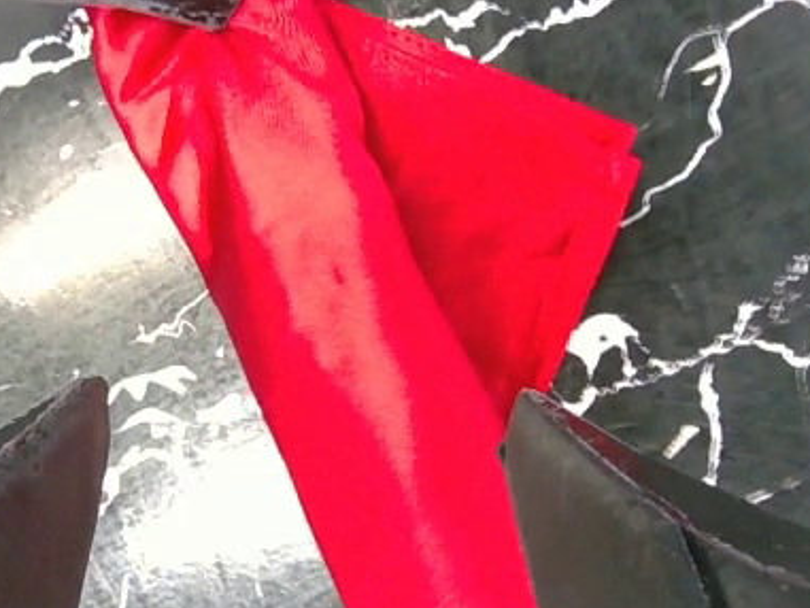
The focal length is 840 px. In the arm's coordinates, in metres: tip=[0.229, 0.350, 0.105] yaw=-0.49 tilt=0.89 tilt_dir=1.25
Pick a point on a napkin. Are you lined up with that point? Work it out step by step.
Napkin: pixel (341, 268)
Going straight down, the gripper lands at: (342, 380)
Offset right in the image: about -0.001 m
Offset up in the image: about 0.027 m
Image right, in the arm's axes = (cos(yaw), sin(yaw)) = (cos(-0.49), sin(-0.49)) = (0.882, -0.471)
Image up, in the arm's axes = (-sin(yaw), cos(yaw)) = (0.471, 0.882)
Move = offset right * image right + offset up * image up = -0.001 * (0.882, -0.471) + 0.027 * (0.471, 0.882) = (0.012, 0.024) m
New position = tip + move = (0.229, 0.350) + (0.012, 0.024) = (0.241, 0.374) m
Length of the move = sqrt(0.012^2 + 0.024^2) = 0.027 m
Lined up (within 0.02 m)? 0.027 >= 0.02, so no
